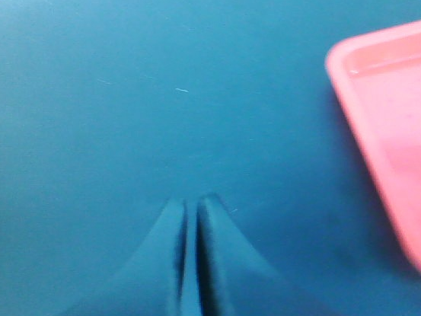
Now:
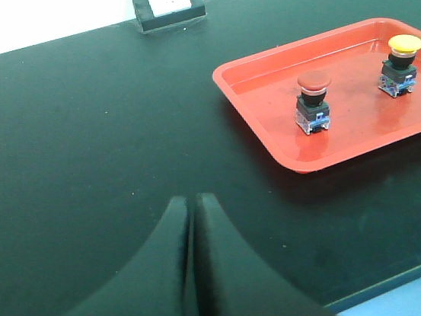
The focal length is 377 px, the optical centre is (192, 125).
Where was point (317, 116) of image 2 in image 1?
out of view
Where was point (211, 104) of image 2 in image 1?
[319, 99]
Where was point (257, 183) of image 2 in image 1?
[369, 260]
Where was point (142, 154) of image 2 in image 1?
[220, 169]
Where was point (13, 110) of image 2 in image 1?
[82, 66]
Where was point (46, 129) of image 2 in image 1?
[114, 103]
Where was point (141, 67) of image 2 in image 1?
[232, 17]
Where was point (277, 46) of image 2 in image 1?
out of view
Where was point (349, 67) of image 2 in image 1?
out of view
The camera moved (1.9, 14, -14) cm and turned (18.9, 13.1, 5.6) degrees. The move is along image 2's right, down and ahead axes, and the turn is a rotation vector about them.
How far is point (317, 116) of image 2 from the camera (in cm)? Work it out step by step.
Same point in image 1: out of view, so can't triangulate
Estimated depth ~ 46.8 cm
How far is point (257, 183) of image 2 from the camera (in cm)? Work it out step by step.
Same point in image 1: (369, 260)
Lens distortion: small
Without the rotation = (369, 260) rotated by (-18.9, -13.1, -5.6) degrees = (313, 387)
Disparity in y = 387 - 183 = 204 px
Pixels from centre = 387 - 125 = 262 px
Depth = (focal length * move down - pixels from centre * move ahead) / disparity = (377 * 14 - 262 * (-14)) / 204 = (5278 - (-3668)) / 204 = 8946 / 204 = 43.9 cm
